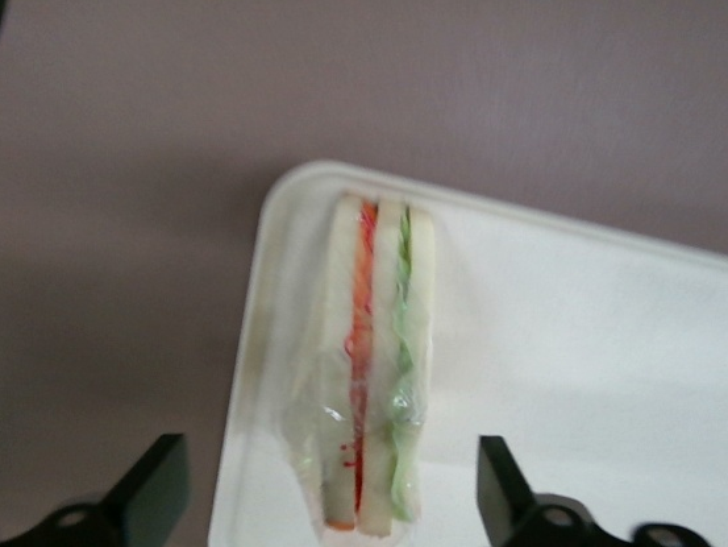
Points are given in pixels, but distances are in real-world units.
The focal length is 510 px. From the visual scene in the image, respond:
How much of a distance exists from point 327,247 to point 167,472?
147 millimetres

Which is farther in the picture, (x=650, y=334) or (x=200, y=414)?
(x=200, y=414)

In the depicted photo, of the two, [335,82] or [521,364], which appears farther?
[521,364]

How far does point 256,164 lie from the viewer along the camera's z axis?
0.261 m

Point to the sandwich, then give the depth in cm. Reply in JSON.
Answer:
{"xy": [371, 373], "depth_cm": 20.7}

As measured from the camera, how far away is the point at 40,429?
310mm

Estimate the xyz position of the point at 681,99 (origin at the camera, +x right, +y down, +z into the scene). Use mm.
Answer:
(149, -82, 236)

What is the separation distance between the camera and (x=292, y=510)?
308 millimetres

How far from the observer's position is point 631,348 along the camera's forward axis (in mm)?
267

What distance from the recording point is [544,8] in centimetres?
23.3

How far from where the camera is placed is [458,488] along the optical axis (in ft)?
0.971

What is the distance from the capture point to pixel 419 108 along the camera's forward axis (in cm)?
24.7

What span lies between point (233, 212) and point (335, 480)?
144mm

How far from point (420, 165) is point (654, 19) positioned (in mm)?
124

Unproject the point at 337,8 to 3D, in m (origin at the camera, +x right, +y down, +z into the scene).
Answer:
(-0.012, -0.124, 0.240)

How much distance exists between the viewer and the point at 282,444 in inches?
11.70

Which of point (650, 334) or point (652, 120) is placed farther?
point (650, 334)

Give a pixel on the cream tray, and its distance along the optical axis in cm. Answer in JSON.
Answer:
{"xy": [610, 392], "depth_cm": 27.4}

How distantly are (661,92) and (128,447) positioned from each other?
0.347m
